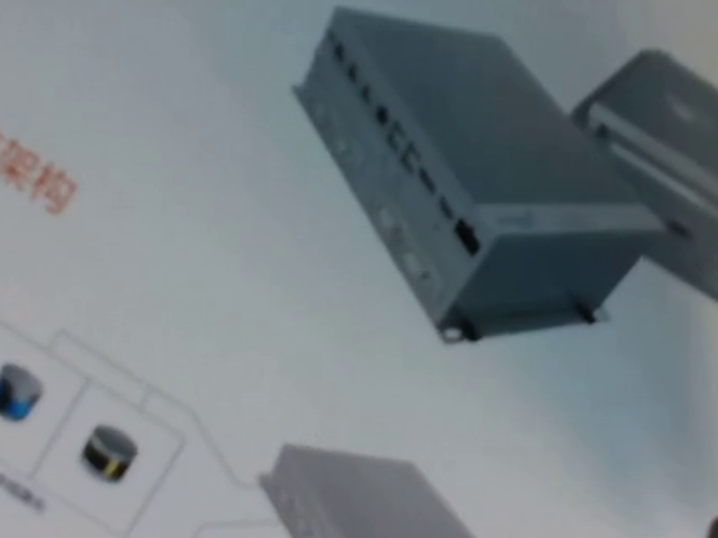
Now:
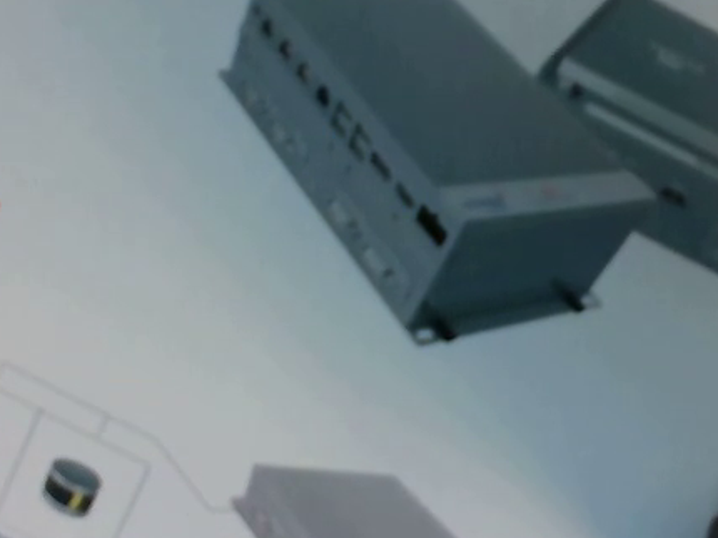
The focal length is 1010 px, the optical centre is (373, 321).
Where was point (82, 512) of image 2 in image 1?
[116, 478]
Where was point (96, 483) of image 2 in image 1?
[132, 452]
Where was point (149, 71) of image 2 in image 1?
[219, 79]
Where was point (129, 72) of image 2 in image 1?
[200, 79]
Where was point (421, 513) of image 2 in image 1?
[427, 495]
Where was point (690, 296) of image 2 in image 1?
[677, 316]
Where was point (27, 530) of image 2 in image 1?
[59, 491]
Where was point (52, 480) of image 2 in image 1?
[92, 446]
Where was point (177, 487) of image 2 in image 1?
[206, 458]
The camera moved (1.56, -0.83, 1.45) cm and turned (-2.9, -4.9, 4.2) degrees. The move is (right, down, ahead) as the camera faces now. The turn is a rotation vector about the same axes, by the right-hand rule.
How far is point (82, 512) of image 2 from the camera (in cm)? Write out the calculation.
Match in image 1: (116, 478)
Lens distortion: small
Corrected for the turn = (116, 478) rotated by (2.9, 4.9, -4.2) degrees = (218, 439)
Disparity in x = 218 - 82 = 136 px
Pixels from centre = 218 - 373 = -155 px
Depth = (focal length * move right - pixels from centre * move ahead) / disparity = (1010 * 1.56 - (-155) * 1.45) / 136 = (1575.6 - (-224.75)) / 136 = 1800.35 / 136 = 13.2 cm
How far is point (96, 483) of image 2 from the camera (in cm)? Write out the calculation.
Match in image 1: (132, 452)
Lens distortion: small
Corrected for the turn = (132, 452) rotated by (2.9, 4.9, -4.2) degrees = (231, 412)
Disparity in x = 231 - 96 = 135 px
Pixels from centre = 231 - 373 = -142 px
Depth = (focal length * move right - pixels from centre * move ahead) / disparity = (1010 * 1.56 - (-142) * 1.45) / 135 = (1575.6 - (-205.9)) / 135 = 1781.5 / 135 = 13.2 cm
